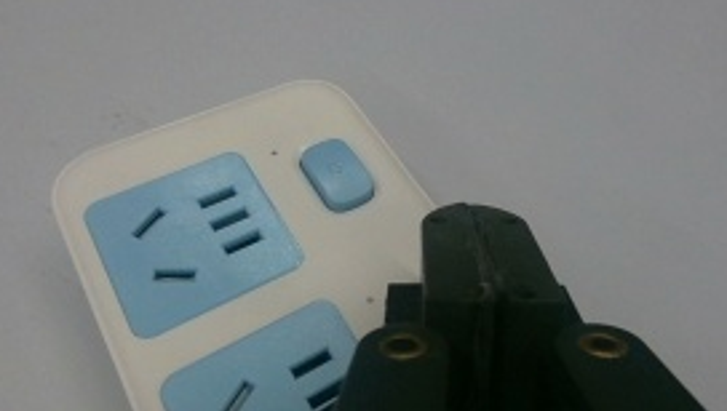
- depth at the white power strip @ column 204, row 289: 11.5 cm
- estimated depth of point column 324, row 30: 20.5 cm
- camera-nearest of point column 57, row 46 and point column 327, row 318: point column 327, row 318
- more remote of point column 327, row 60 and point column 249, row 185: point column 327, row 60
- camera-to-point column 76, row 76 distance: 18.6 cm
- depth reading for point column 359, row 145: 13.9 cm
